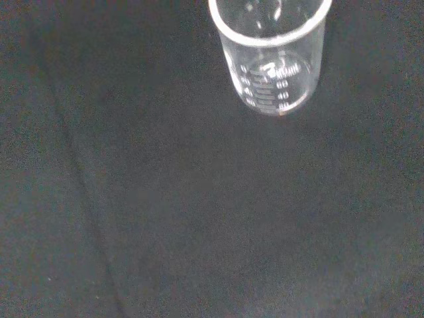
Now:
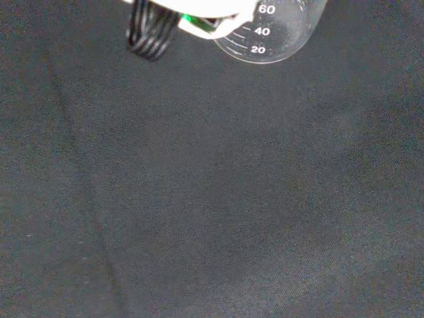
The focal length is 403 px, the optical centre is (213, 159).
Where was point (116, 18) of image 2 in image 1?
[114, 62]
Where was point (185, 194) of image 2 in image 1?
[188, 226]
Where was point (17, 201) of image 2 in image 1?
[39, 246]
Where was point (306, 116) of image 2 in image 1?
[304, 134]
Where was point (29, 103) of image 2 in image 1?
[44, 154]
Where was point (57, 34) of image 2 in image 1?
[64, 85]
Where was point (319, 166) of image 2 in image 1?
[321, 185]
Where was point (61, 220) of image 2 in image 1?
[78, 262]
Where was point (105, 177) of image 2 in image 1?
[114, 216]
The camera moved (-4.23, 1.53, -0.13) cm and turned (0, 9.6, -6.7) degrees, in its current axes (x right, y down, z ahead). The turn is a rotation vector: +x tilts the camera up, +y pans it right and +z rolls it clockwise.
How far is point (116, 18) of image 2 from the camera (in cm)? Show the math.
In image 1: (114, 62)
Lens distortion: small
Without the rotation = (114, 62) rotated by (0, -9.6, 6.7) degrees = (52, 41)
Shift in x = 52 - 116 = -64 px
Pixels from centre = 52 - 213 = -161 px
Depth = (focal length * move right - pixels from centre * move ahead) / shift = (403 * (-4.23) - (-161) * (-0.13)) / (-64) = (-1704.69 - 20.93) / (-64) = -1725.62 / (-64) = 27.0 cm
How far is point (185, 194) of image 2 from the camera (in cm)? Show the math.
In image 1: (188, 226)
Lens distortion: small
Without the rotation = (188, 226) rotated by (0, -9.6, 6.7) degrees = (111, 220)
Shift in x = 111 - 185 = -74 px
Pixels from centre = 111 - 213 = -102 px
Depth = (focal length * move right - pixels from centre * move ahead) / shift = (403 * (-4.23) - (-102) * (-0.13)) / (-74) = (-1704.69 - 13.26) / (-74) = -1717.95 / (-74) = 23.2 cm
